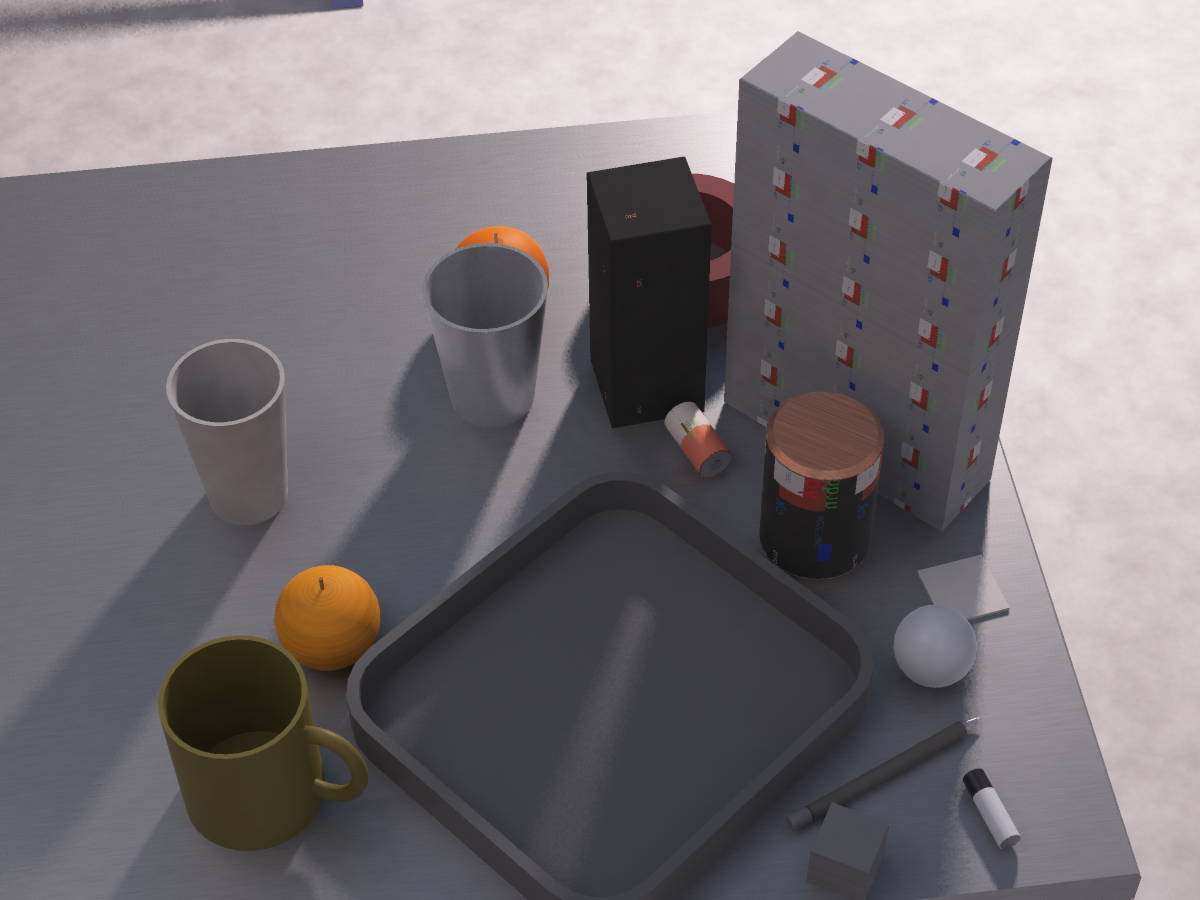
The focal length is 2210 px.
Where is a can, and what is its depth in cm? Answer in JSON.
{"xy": [820, 484], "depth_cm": 137.7}
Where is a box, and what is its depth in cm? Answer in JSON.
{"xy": [880, 264], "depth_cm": 135.4}
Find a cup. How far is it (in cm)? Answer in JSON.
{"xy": [241, 447], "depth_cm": 141.9}
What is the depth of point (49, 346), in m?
1.60
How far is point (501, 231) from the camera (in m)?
1.58
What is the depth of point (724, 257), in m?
1.58
